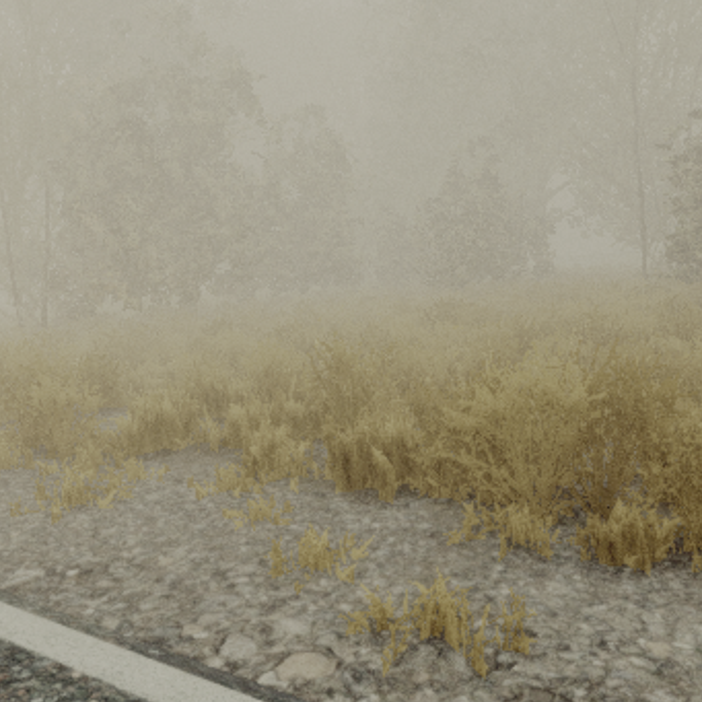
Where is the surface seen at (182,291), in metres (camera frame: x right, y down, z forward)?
(-4.30, -1.51, 16.35)

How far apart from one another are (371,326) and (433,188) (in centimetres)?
2168

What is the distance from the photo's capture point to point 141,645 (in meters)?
2.14

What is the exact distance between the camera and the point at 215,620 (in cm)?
242

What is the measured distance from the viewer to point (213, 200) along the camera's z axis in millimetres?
17535

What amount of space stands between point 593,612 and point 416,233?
18251 millimetres

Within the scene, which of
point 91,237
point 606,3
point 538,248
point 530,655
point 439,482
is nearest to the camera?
point 530,655

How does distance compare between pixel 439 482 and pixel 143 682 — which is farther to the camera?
pixel 439 482

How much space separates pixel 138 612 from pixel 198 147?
49.7 feet

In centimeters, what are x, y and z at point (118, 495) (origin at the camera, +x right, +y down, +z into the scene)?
(-139, 85, 383)

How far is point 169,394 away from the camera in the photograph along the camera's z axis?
5359mm

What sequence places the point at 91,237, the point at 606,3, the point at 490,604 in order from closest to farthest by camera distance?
the point at 490,604, the point at 91,237, the point at 606,3

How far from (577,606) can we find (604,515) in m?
0.85

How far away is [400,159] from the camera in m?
28.5

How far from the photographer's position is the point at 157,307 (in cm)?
1519

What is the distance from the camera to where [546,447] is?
10.3ft

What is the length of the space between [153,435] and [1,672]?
118 inches

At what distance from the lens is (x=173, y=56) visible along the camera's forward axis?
72.5 feet

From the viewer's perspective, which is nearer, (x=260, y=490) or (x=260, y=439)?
(x=260, y=490)

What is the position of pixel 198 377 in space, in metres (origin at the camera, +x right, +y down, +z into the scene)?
(-1.36, 0.23, 5.72)

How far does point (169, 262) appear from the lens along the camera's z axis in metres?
16.4

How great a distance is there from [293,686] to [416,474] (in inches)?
75.7

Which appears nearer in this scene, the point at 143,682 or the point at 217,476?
the point at 143,682
